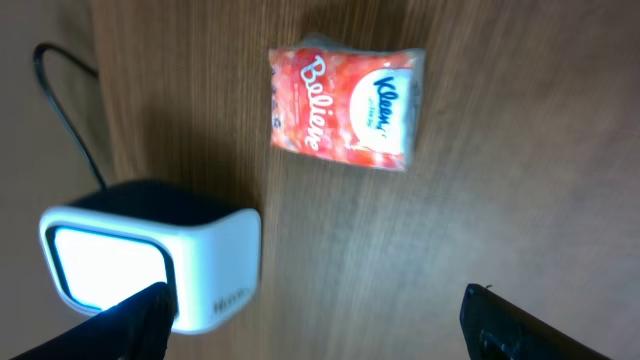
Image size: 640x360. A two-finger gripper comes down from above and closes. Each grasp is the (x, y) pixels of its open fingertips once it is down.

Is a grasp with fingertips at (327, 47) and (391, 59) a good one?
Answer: No

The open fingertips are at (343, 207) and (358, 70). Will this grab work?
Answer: No

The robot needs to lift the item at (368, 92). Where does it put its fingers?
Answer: [[349, 166], [357, 23]]

